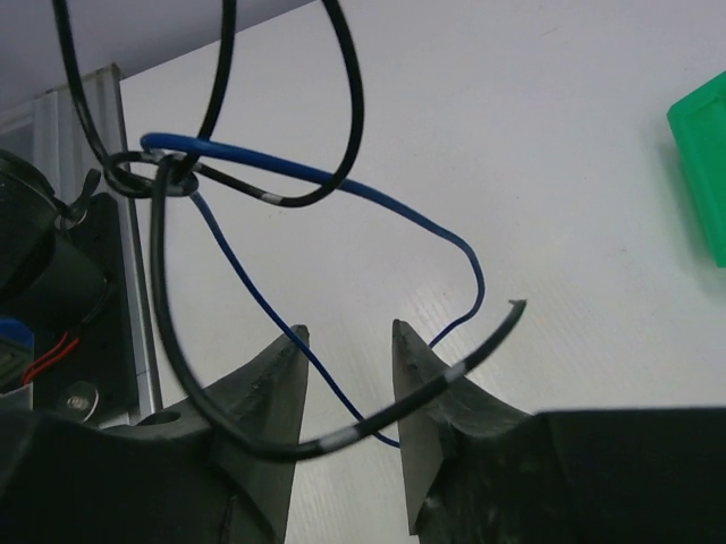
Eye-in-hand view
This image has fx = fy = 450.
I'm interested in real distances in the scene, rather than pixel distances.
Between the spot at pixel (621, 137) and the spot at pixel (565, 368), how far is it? That's roughly 184 millimeters.
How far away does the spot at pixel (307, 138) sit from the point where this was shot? Somewhere near 384 millimeters.
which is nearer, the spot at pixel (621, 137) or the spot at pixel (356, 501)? The spot at pixel (356, 501) is closest.
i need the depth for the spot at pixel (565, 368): 258 millimeters from the camera.
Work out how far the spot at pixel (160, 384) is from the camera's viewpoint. Roughly 303 millimeters.
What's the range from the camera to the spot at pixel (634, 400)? Around 244 millimeters.
